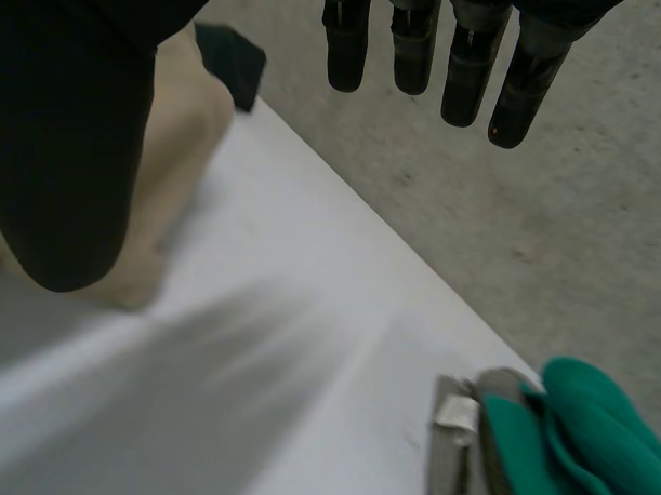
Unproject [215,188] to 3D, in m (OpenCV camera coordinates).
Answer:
(-0.105, -0.054, 0.389)

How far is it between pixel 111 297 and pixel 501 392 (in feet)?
0.959

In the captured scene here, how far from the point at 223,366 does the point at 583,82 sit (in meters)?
0.581

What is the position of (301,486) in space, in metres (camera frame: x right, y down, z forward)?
(-0.015, 0.125, 0.223)

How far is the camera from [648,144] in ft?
1.774

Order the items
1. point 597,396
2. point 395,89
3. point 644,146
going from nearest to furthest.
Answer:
1. point 597,396
2. point 644,146
3. point 395,89

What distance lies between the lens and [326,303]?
37.2cm

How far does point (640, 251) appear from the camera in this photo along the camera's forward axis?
22.20 inches

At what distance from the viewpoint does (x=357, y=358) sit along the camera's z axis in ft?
1.123

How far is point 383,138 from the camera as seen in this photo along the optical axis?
0.676 m

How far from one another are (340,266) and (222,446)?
256mm

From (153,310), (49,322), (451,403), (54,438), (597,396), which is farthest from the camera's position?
(451,403)

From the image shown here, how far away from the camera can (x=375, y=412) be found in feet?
1.009

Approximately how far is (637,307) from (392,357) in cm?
41.3

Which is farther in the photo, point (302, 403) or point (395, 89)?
point (395, 89)

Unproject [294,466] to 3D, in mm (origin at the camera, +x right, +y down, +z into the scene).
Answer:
(-19, 117, 229)

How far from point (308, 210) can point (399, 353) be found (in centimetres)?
19.9

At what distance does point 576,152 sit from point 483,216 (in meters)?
0.148

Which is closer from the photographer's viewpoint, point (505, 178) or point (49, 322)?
point (49, 322)

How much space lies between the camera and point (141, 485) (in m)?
0.173

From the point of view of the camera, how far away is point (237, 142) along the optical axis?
0.509 meters

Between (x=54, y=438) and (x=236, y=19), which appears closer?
(x=54, y=438)

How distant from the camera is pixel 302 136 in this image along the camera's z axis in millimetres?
730
